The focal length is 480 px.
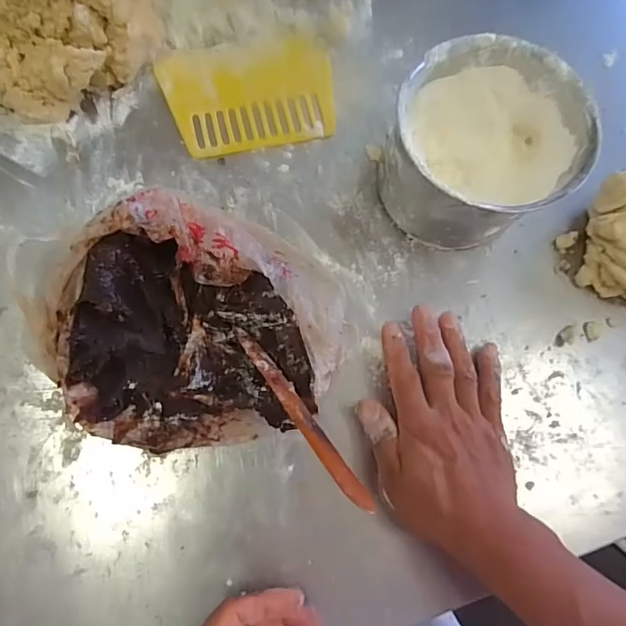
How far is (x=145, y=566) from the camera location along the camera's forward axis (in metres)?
0.35

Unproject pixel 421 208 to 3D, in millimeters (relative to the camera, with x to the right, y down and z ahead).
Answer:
(86, -87, 437)

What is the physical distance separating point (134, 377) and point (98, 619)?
18.6cm

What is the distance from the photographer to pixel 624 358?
1.540 ft

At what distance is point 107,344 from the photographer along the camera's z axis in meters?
0.36

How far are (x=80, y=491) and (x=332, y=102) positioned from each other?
42.9 cm

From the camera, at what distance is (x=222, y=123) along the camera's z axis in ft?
1.56

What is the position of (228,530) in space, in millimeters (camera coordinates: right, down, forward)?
(-70, 177, 373)

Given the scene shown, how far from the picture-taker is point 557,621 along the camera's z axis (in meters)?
0.33

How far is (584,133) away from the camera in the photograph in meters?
0.43

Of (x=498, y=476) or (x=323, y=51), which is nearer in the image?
(x=498, y=476)

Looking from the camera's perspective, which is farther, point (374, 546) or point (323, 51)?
point (323, 51)

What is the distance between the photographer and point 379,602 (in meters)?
0.38

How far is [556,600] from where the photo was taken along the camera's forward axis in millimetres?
327

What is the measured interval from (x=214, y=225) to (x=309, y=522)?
0.26 m

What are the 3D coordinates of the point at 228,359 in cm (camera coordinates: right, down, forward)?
(-7.2, 4.0, 38.8)

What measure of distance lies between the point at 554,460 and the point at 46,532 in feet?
1.39

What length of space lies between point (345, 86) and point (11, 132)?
32.8 centimetres

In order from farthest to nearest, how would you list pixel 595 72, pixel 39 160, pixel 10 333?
1. pixel 595 72
2. pixel 39 160
3. pixel 10 333

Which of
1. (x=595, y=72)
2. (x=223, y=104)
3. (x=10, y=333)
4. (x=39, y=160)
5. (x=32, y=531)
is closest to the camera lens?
(x=32, y=531)

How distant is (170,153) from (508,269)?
0.33 meters

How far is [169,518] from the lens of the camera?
363 mm

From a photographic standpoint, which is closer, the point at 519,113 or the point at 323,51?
the point at 519,113
